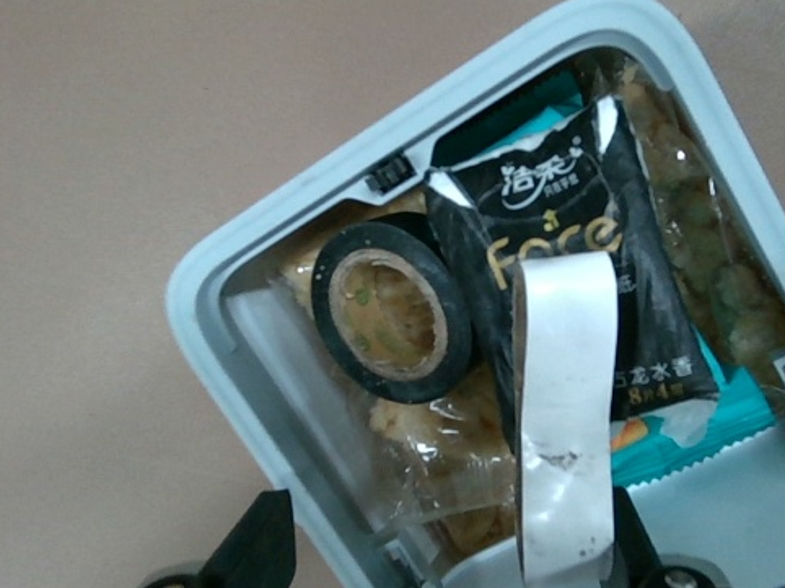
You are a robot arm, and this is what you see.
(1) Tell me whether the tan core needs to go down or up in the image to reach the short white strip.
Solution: Down.
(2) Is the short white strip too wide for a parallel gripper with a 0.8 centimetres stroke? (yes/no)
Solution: Yes.
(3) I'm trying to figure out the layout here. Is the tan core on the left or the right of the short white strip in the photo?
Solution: Left.
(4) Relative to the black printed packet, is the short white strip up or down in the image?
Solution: Down.
